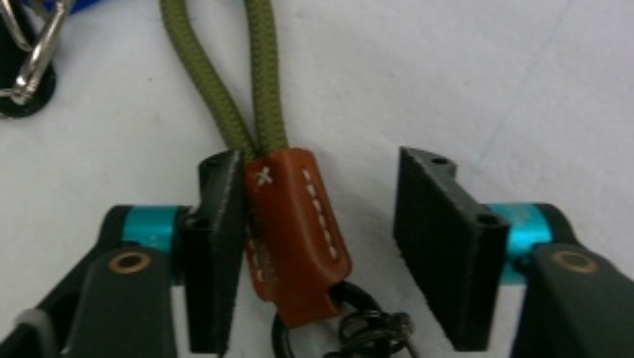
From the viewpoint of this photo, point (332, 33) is 4.7 in away.
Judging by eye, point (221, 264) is 2.8 in from the camera.
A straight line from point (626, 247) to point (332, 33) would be 3.4 in long.
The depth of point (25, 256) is 4.8 in.
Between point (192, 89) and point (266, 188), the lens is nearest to point (266, 188).
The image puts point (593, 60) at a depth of 4.5 in.
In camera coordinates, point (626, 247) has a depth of 4.3 in.
